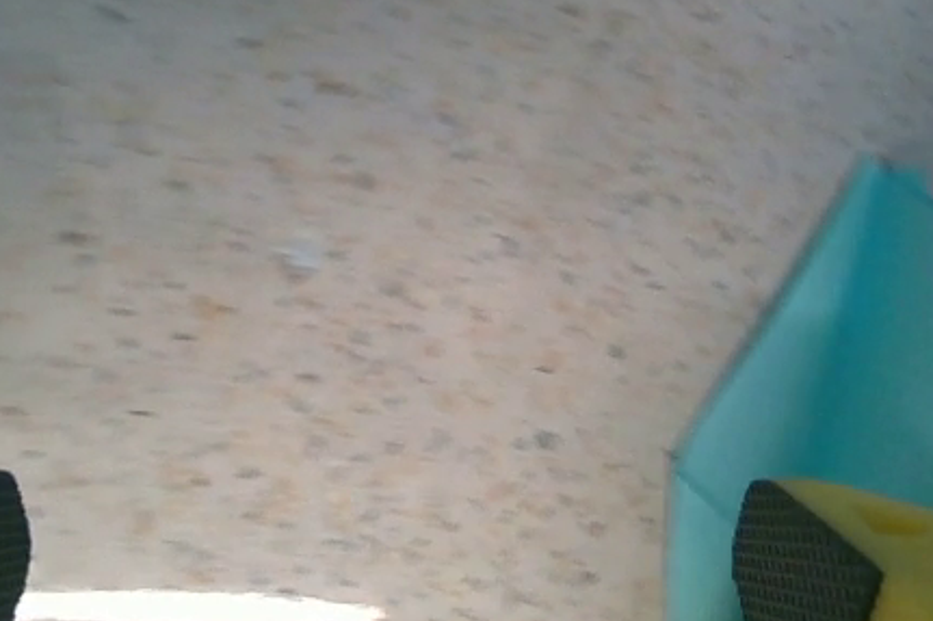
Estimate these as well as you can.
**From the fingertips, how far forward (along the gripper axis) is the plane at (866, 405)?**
4.0 inches

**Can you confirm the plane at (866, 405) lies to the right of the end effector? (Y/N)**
Y

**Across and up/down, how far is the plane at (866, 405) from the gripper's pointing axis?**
right by 4.9 inches; down by 2.7 inches

